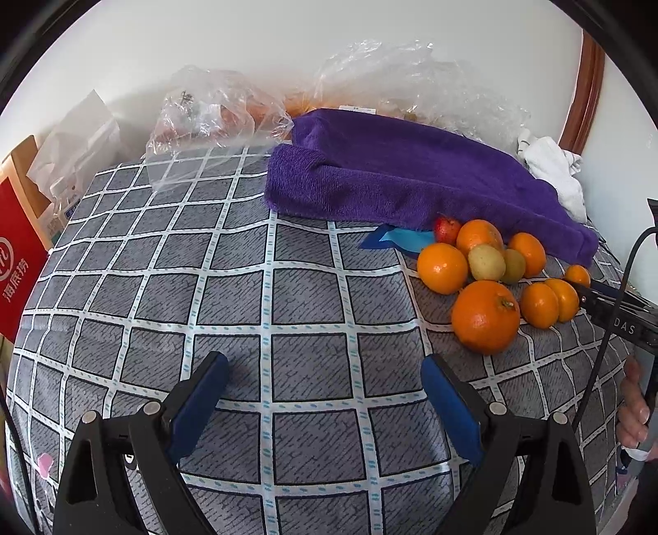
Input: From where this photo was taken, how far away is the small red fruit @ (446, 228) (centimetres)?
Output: 17.0 centimetres.
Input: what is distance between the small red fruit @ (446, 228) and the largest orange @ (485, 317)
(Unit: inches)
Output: 3.3 inches.
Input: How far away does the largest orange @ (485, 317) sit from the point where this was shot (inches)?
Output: 4.3 inches.
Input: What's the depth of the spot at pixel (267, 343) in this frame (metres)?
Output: 0.119 metres.
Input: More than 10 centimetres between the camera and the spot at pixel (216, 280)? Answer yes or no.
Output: Yes.
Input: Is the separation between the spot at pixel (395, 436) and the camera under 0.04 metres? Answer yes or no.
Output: No.
